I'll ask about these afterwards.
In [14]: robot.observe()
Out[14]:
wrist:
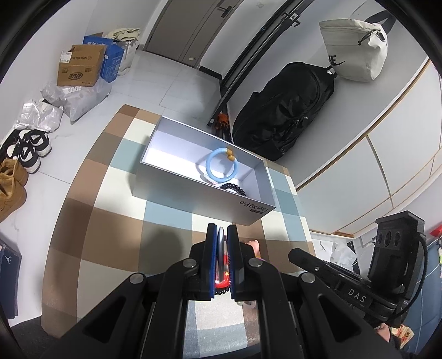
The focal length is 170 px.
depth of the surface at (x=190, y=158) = 27.3 centimeters
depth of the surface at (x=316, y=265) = 14.7 centimeters
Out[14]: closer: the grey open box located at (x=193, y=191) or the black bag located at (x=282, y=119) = The grey open box
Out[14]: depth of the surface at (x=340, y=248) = 114.2 centimeters
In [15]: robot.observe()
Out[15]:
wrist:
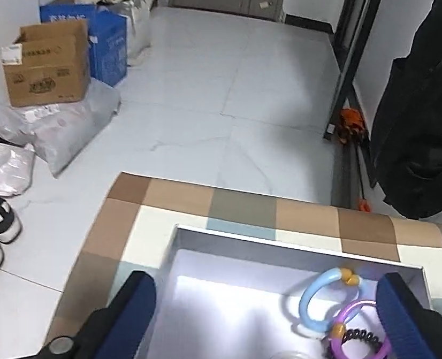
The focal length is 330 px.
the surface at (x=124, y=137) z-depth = 105.7 centimeters
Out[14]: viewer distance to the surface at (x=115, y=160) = 20.1 centimeters
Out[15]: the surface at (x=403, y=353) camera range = 7.5 centimeters
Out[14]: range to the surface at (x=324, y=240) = 113.2 centimeters
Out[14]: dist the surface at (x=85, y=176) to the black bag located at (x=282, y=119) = 53.5 centimeters
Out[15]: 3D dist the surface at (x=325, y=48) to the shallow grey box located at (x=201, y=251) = 203.6 centimeters
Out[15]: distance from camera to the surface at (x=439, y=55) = 40.2 centimeters
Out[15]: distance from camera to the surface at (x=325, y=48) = 192.8 centimeters
